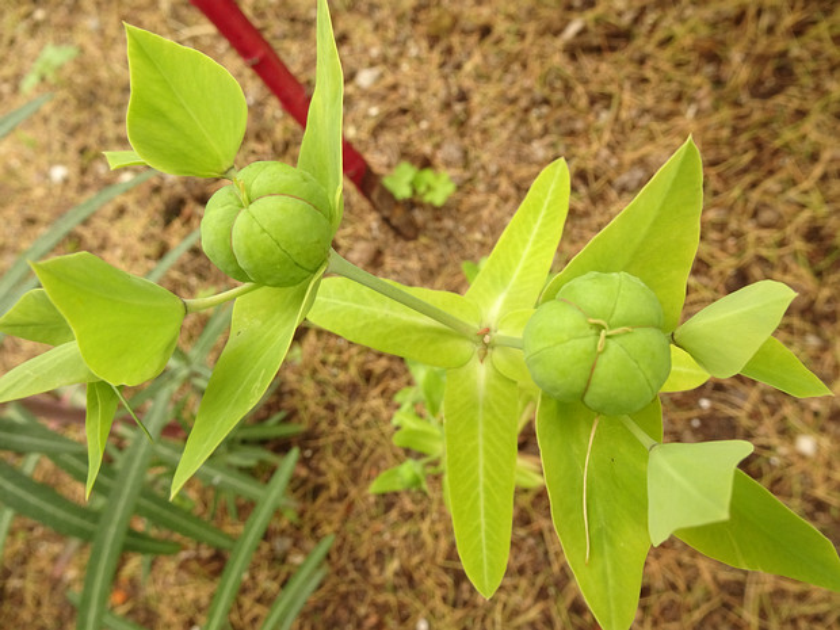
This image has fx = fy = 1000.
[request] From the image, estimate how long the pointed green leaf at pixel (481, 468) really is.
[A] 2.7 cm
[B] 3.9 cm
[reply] [A] 2.7 cm
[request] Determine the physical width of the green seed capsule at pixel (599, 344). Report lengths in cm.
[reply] 1.3 cm
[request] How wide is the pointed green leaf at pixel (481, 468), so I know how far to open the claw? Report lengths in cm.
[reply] 0.8 cm
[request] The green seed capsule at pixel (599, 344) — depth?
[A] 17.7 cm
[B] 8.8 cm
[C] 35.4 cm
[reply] [B] 8.8 cm
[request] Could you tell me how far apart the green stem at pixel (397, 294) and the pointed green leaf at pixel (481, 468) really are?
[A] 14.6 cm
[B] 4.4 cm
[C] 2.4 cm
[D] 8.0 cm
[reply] [C] 2.4 cm
